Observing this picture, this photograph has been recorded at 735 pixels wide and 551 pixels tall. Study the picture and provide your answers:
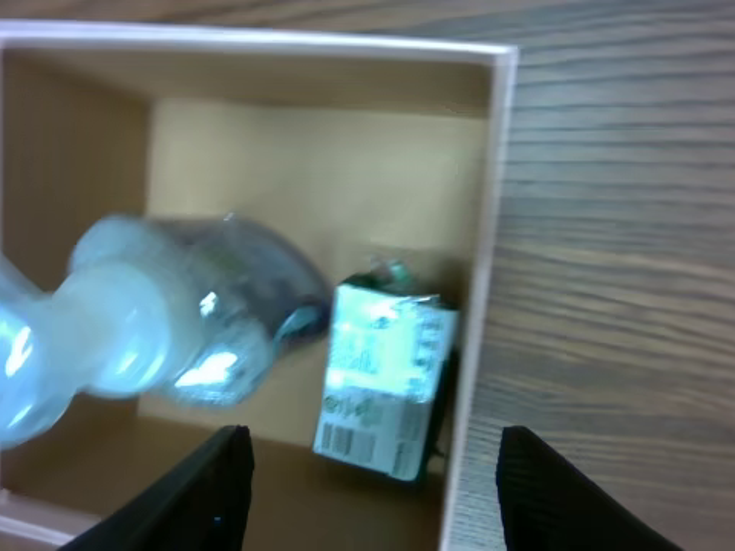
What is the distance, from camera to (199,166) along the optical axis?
10.52 inches

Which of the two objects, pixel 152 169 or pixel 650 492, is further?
pixel 152 169

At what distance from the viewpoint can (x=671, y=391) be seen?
23.6 cm

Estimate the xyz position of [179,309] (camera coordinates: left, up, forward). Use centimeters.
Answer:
(5.5, -1.0, 14.5)

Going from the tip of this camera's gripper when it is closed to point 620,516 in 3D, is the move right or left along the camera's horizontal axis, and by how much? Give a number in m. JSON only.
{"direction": "right", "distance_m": 0.032}

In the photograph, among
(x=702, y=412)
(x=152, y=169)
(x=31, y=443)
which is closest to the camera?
(x=31, y=443)

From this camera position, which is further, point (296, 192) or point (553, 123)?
point (296, 192)

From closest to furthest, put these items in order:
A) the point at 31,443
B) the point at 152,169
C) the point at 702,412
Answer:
the point at 31,443 → the point at 702,412 → the point at 152,169

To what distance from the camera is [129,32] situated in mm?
162

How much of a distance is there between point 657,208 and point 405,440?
0.159 metres

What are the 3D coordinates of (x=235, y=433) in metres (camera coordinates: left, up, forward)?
(0.024, -0.028, 0.088)

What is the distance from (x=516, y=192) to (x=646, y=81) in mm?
74

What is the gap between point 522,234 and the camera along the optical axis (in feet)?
0.789

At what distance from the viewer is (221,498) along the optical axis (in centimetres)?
8.0

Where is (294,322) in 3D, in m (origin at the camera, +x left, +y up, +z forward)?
(0.032, -0.020, 0.217)

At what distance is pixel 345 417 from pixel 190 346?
0.110 metres

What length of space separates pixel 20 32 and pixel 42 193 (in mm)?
62

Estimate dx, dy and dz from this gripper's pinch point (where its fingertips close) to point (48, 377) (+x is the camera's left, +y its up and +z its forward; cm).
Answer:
(6.8, 1.3, 1.1)

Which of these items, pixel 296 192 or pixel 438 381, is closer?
pixel 438 381

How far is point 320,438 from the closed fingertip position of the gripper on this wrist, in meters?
0.156

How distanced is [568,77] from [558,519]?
0.215 m

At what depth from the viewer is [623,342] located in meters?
0.238

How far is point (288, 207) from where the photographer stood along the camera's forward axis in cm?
26.0

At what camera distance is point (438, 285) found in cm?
25.0

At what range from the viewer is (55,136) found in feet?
0.676

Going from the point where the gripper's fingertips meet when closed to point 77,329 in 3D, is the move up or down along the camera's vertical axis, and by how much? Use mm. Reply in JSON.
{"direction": "up", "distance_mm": 21}

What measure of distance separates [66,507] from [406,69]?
21.1cm
